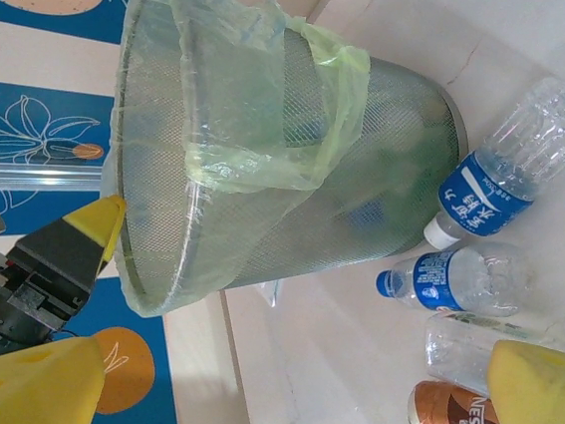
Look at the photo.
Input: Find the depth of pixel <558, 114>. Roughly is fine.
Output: approx. 26 cm
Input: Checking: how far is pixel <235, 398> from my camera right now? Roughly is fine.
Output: approx. 87 cm
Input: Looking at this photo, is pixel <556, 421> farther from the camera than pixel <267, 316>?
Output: no
